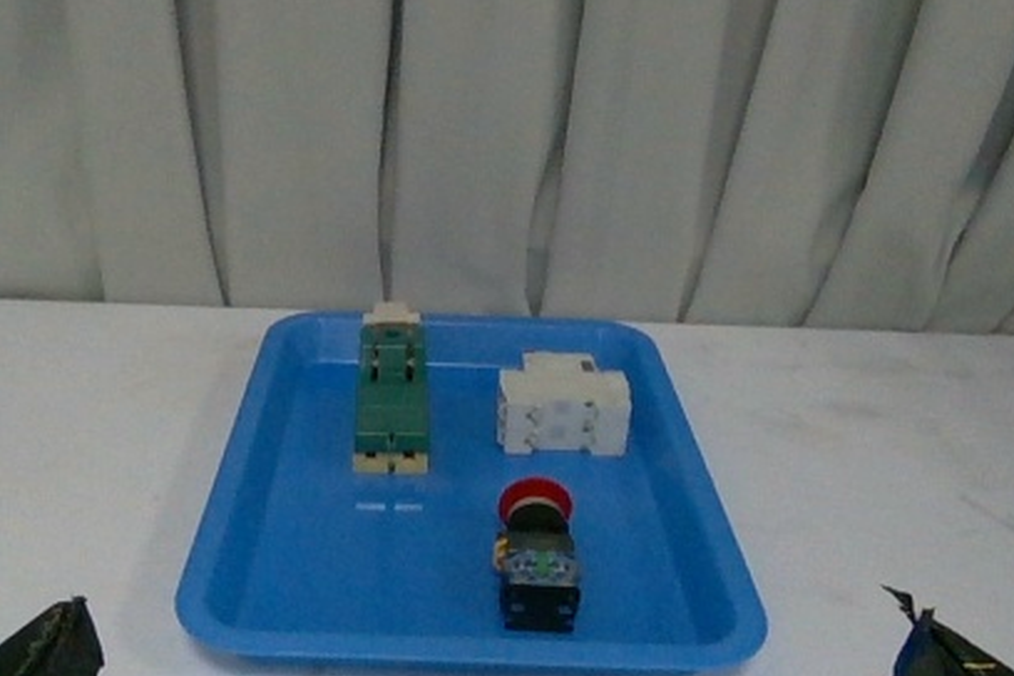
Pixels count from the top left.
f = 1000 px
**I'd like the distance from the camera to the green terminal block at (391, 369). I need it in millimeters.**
Roughly 610 mm

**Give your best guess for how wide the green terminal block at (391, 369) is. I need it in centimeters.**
Roughly 4.0 cm

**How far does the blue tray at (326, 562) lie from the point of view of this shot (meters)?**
Roughly 0.505 m

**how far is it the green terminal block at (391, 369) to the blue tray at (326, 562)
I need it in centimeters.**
Roughly 15.0 cm

